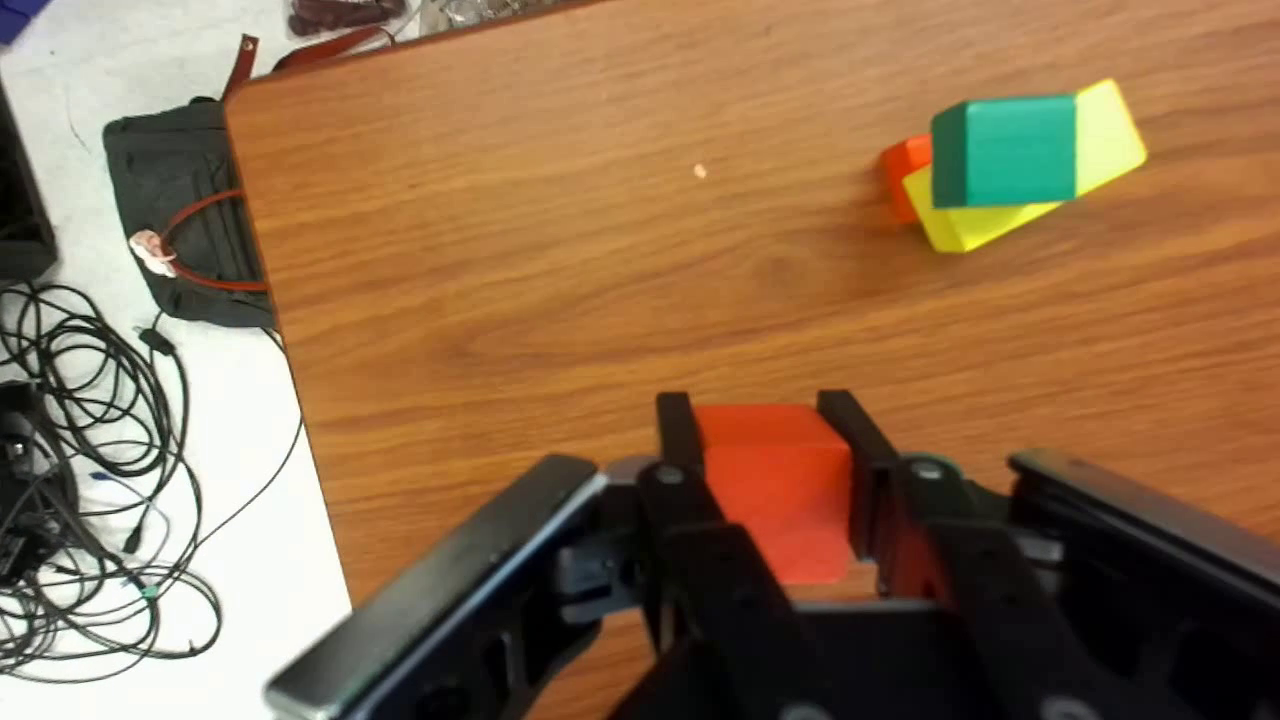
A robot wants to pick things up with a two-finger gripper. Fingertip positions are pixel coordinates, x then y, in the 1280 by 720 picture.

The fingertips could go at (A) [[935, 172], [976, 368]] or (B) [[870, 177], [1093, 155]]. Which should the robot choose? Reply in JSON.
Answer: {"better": "B", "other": "finger_hits_object"}

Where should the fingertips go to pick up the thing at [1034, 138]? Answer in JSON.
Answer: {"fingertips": [[950, 76], [1006, 267]]}

